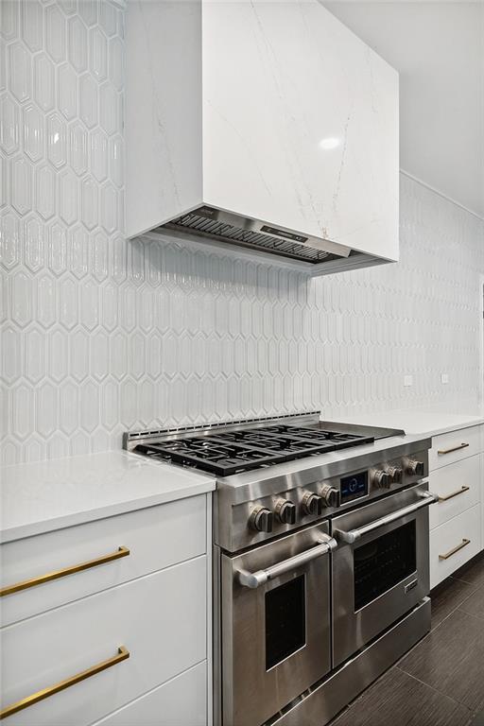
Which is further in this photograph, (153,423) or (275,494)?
(153,423)

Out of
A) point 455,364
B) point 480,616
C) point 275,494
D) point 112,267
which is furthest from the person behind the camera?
point 455,364

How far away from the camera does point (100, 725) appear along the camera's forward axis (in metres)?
1.11

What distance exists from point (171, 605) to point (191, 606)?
71mm

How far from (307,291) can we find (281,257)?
0.37m

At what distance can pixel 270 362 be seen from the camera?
2311mm

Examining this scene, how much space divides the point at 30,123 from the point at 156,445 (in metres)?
1.22

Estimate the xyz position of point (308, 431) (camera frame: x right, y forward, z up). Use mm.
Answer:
(314, 2154, -323)

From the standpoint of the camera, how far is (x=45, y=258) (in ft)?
5.19

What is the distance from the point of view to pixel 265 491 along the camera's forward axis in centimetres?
136

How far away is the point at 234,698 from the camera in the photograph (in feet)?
4.26

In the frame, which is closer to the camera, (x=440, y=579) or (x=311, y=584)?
(x=311, y=584)

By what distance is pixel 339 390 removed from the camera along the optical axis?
107 inches

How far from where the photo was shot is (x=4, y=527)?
939 mm

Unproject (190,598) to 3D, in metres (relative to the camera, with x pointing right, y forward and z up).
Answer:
(-0.14, 1.28, -0.66)

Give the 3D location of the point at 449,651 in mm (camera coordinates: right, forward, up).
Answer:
(876, 1931, -1219)

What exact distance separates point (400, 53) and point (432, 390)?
2389mm

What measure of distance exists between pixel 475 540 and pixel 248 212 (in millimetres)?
2343

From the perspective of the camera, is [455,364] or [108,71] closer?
[108,71]

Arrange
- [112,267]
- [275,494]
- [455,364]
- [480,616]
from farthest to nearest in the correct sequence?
[455,364]
[480,616]
[112,267]
[275,494]

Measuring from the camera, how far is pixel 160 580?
1.21 meters

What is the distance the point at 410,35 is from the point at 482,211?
8.70ft

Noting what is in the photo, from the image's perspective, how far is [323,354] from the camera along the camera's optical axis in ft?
8.61
